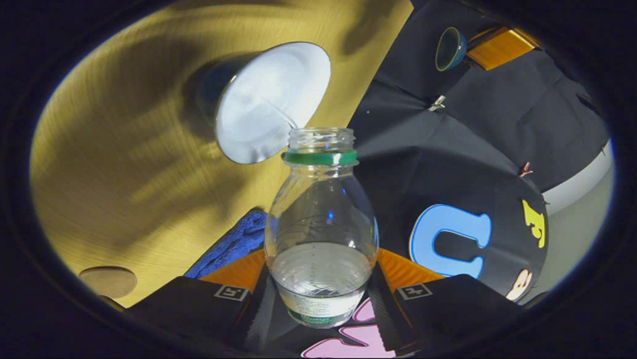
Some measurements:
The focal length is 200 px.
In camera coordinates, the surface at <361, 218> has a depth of 9.5 centimeters.
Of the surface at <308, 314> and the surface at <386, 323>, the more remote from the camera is the surface at <308, 314>.
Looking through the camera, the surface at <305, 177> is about 9.3 centimeters away.
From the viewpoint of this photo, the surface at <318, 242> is 9.0 centimeters away.
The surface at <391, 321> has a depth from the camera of 6.2 centimeters.
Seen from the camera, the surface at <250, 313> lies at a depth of 6.3 centimeters.
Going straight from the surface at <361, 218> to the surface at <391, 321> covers 5.9 centimeters.
